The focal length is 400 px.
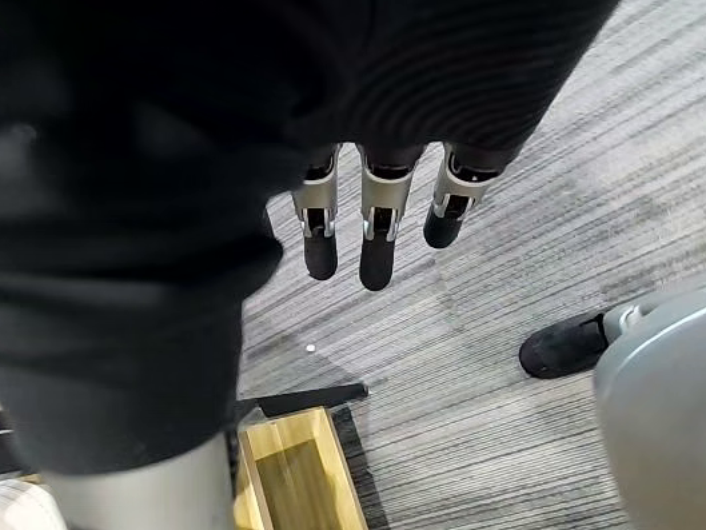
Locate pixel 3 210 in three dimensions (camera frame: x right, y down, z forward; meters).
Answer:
(-0.035, -0.005, 0.041)

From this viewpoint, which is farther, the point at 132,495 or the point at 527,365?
the point at 527,365

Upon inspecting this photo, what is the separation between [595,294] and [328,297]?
1.283ft

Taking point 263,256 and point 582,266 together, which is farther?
point 582,266

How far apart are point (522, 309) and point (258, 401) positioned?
1.187ft

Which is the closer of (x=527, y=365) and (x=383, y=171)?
(x=383, y=171)

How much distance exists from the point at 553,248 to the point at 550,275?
0.036m

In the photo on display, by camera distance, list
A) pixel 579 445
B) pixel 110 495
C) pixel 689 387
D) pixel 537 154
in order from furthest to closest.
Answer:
pixel 537 154
pixel 579 445
pixel 689 387
pixel 110 495

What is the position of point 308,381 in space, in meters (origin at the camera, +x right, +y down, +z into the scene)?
(-0.076, 0.201, 0.681)

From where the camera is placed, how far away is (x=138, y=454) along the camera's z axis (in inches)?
2.12

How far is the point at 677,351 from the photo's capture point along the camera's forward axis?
4.66 inches

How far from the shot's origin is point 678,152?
0.491 m

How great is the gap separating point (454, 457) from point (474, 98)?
580 mm

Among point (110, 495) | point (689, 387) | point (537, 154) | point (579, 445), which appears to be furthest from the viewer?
point (537, 154)

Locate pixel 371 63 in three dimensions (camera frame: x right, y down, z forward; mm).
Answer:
(3, -28, 58)

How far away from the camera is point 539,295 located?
1.758ft

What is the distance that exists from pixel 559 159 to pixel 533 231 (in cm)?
10.0

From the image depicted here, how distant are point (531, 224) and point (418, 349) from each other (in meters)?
0.235

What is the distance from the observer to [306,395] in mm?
501

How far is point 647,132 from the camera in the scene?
0.510 meters

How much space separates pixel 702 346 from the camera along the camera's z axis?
11.3cm

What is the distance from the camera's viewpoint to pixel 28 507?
224mm

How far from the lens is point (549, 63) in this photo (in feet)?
0.217
